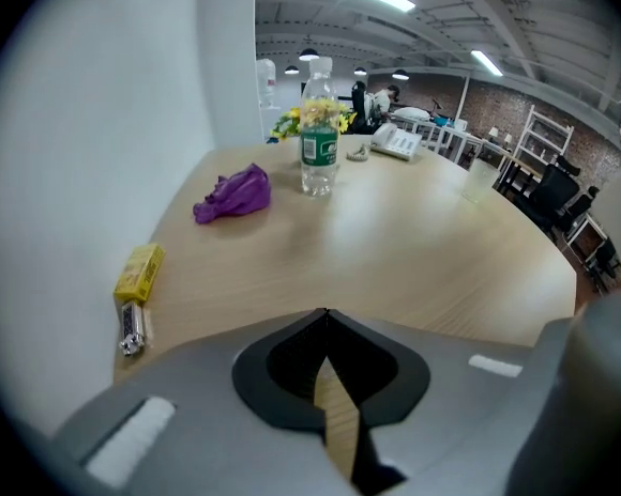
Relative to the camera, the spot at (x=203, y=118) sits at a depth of 53.3 cm.
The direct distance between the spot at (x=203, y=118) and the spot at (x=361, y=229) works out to 85.1 cm.
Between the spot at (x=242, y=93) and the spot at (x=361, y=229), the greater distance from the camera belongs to the spot at (x=242, y=93).
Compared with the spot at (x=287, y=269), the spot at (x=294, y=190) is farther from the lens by 12.0 cm.
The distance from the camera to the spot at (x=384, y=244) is 22.0 cm.
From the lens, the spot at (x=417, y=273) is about 18.5 cm away.
